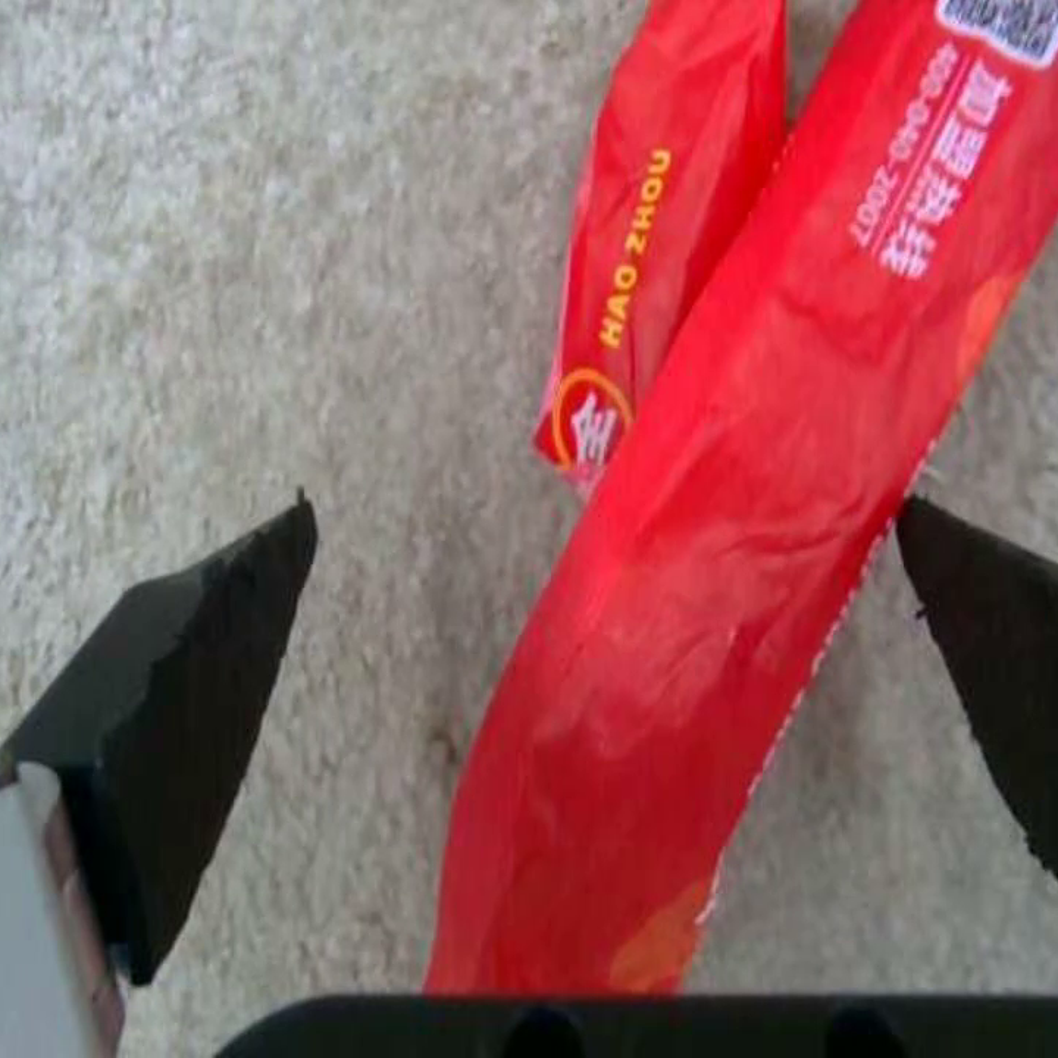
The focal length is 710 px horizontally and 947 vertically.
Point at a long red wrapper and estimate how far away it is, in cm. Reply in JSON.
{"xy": [832, 343], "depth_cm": 11.5}
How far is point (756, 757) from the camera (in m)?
0.117
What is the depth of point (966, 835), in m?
0.136
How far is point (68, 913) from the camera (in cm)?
6.4
